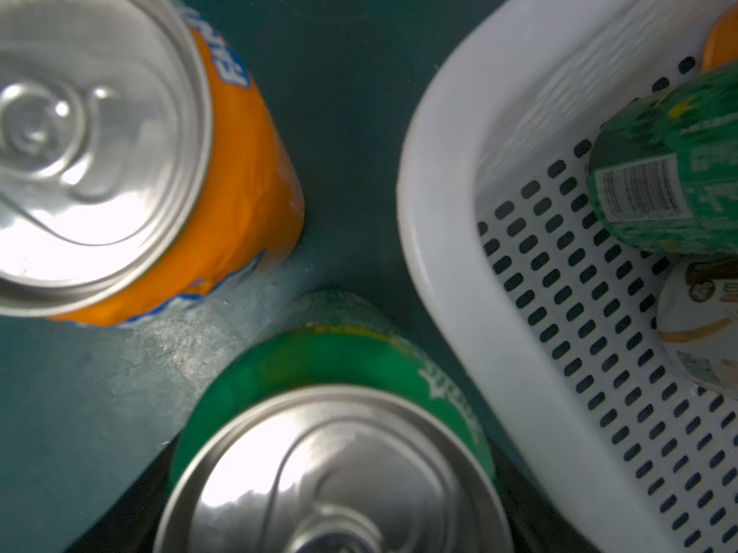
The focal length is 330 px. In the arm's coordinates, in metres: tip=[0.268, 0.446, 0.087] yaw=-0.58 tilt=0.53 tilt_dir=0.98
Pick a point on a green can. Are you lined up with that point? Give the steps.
Green can: at (333, 422)
Spot straight below the gripper: (323, 369)
Gap right in the picture ≈ 0.001 m
Gap up in the picture ≈ 0.020 m (measured in the arm's xy plane; from this camera angle, the point appears below the landing spot)
Picture right, in the arm's axes = (cos(yaw), sin(yaw)) = (cos(-0.58), sin(-0.58)) = (0.836, -0.548)
Picture up, in the arm's axes = (-sin(yaw), cos(yaw)) = (0.548, 0.836)
Move = gap right · picture right + gap up · picture up = 0.001 · (0.836, -0.548) + 0.020 · (0.548, 0.836) = (0.012, 0.016) m
Target = tip + move = (0.268, 0.446) + (0.012, 0.016) = (0.280, 0.462) m
Length of the move = √(0.012² + 0.016²) = 0.02000 m
Lined up (within 0.02 m)? 0.02000 ≥ 0.02, so no
